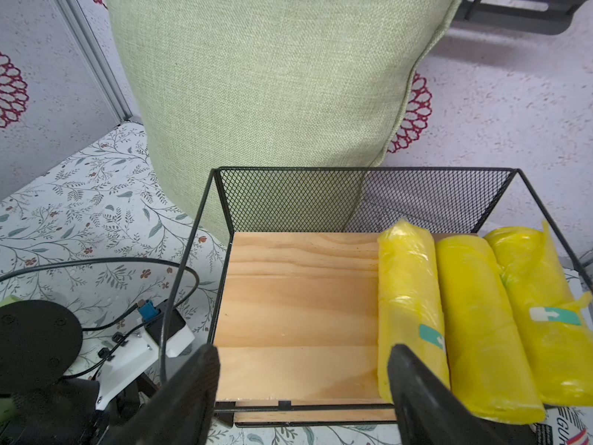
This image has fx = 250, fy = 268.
(1) Which one is deeper in the image, the spot at pixel (420,382) or the spot at pixel (417,283)?
Solution: spot at pixel (417,283)
(2) How far does the spot at pixel (426,395) lie from the point of view of this shot? Use inches. Digits only.
Solution: 2.7
(3) How far does the spot at pixel (193,284) sit from the spot at pixel (51,112)? Use inches. Digits only.
Solution: 23.4
(4) Compare the spot at pixel (446,415) with the spot at pixel (193,284): which one is closer to the camera?
Solution: spot at pixel (446,415)
(5) Depth to the spot at pixel (253,206), please. Use inches. Digits only.
Solution: 10.8
(6) depth from camera for the spot at pixel (51,112)
Use inches. Digits only.
Solution: 24.9
